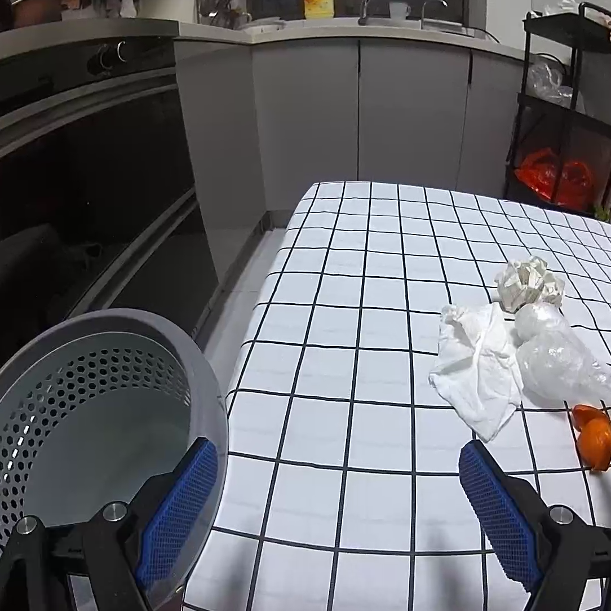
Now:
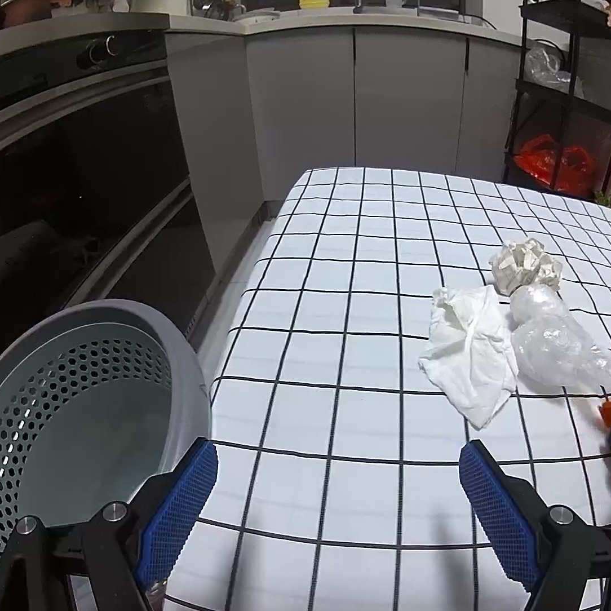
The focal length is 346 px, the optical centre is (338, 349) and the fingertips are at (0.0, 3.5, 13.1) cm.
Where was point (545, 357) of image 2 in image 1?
[548, 372]
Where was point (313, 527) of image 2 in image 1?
[330, 535]
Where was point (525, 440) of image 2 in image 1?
[529, 452]
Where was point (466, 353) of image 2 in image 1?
[474, 368]
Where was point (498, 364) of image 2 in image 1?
[504, 380]
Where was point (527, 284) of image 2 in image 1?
[531, 302]
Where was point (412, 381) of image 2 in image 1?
[422, 395]
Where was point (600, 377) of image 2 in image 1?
[600, 391]
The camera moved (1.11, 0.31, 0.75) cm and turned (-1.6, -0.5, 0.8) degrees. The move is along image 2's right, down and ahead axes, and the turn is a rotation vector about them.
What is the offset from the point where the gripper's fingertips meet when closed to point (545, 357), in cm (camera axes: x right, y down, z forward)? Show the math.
In image 1: (548, 372)
Lens distortion: too large to triangulate
Depth by eye ≈ 18.8 cm
Right of the camera ≈ 12.8 cm
Down from the camera ≈ 0.4 cm
Offset = (right, down, depth) - fingertips = (12.8, 0.4, 18.8) - (0.0, 3.5, 13.1) = (12.8, -3.1, 5.7) cm
Between the fingers? no
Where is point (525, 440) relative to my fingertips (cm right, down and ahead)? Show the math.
In image 1: (529, 452)
Lens distortion: too large to triangulate
Depth by eye ≈ 18.0 cm
Right of the camera ≈ 11.1 cm
Down from the camera ≈ 5.4 cm
Offset = (right, down, depth) - fingertips = (11.1, 5.4, 18.0) - (0.0, 3.5, 13.1) = (11.1, 1.9, 4.9) cm
Between the fingers? no
